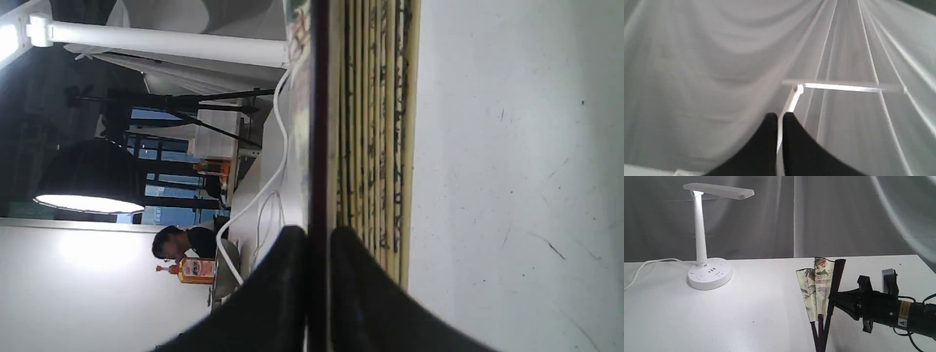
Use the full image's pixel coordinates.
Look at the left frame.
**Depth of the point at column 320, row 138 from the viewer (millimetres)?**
Approximately 106 mm.

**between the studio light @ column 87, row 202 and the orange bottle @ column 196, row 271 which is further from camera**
The studio light.

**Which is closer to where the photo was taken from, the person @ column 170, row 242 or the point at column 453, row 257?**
The point at column 453, row 257.

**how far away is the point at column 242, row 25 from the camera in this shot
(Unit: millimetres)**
Approximately 2290 mm.

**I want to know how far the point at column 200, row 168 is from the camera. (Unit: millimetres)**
Approximately 3206 mm.

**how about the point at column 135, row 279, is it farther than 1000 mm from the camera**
Yes.

